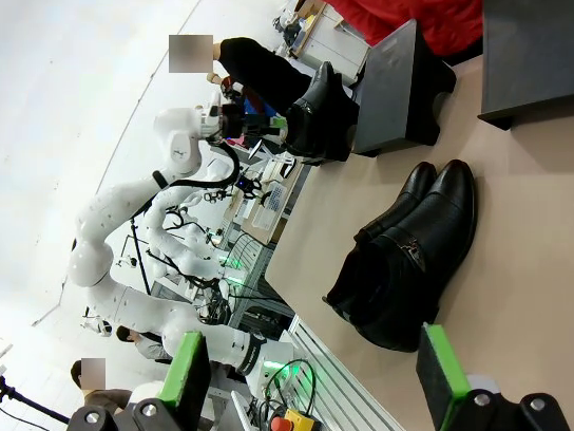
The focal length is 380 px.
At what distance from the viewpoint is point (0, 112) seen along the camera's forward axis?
3.61 meters

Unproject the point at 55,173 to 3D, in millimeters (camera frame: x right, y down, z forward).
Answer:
(-2796, -529, 4020)

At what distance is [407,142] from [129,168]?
4.35m

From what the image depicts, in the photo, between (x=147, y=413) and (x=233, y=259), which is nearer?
(x=147, y=413)

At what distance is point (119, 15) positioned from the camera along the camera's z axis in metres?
3.86

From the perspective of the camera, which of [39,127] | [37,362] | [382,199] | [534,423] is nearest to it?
[534,423]

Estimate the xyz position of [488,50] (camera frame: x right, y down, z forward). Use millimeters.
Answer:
(261, -220, 422)

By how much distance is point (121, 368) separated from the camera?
3.88m

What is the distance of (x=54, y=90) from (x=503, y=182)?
479.4 cm

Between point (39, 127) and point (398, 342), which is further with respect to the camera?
point (39, 127)

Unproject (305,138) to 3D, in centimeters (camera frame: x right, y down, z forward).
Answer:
(4.8, -20.4, 100.4)

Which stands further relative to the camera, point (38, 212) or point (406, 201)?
point (38, 212)

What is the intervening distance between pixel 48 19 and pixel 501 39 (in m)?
5.00

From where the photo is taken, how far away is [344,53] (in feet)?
12.71

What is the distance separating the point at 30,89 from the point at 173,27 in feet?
6.25

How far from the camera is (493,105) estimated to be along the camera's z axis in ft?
1.32

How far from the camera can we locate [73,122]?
398.6cm

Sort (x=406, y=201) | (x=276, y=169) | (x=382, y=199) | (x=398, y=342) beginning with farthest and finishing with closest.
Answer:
1. (x=276, y=169)
2. (x=382, y=199)
3. (x=406, y=201)
4. (x=398, y=342)

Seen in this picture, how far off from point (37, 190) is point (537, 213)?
16.152 feet

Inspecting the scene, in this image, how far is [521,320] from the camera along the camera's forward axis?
1.055ft

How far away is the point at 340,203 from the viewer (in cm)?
92.0

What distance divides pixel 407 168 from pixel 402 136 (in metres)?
0.09

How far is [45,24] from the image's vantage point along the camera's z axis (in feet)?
11.76
